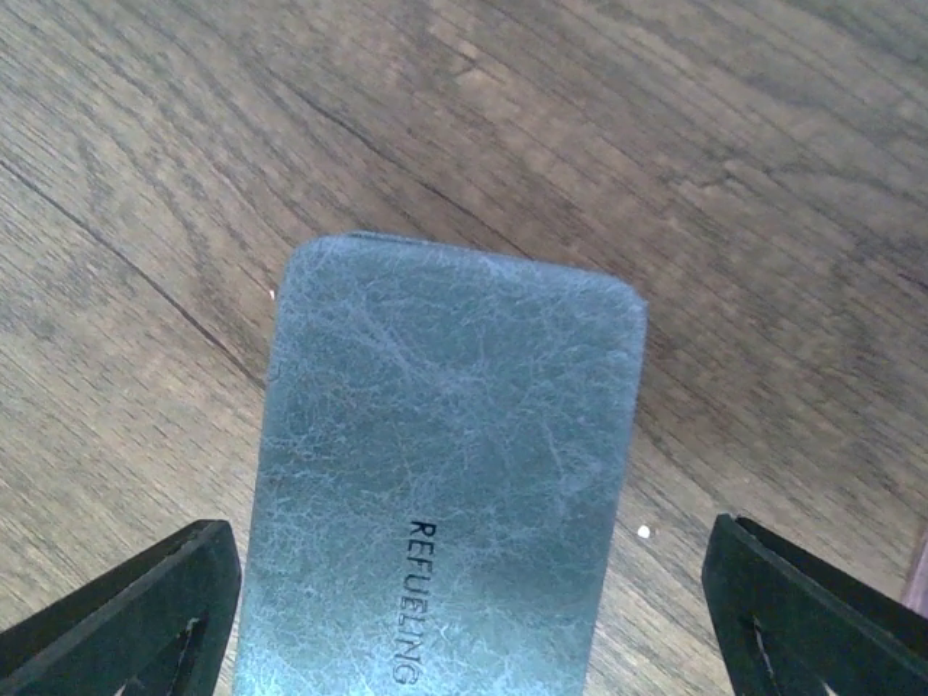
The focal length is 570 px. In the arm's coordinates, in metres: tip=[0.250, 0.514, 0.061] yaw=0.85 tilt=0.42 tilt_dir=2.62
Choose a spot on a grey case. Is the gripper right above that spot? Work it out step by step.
Grey case: at (450, 409)
Where the gripper would land: (472, 542)
Offset right in the picture ≈ -0.003 m
Offset up in the picture ≈ 0.024 m
Picture right, in the arm's axes = (cos(yaw), sin(yaw)) = (cos(0.85), sin(0.85)) = (0.660, 0.751)
Picture up, in the arm's axes = (-sin(yaw), cos(yaw)) = (-0.751, 0.660)
Move = offset right × picture right + offset up × picture up = -0.003 × (0.660, 0.751) + 0.024 × (-0.751, 0.660) = (-0.020, 0.014) m
Target = tip + move = (0.250, 0.514) + (-0.020, 0.014) = (0.230, 0.528) m
Length of the move = √((-0.020)² + 0.014²) = 0.024 m
Lined up (within 0.02 m)? 0.024 ≥ 0.02, so no
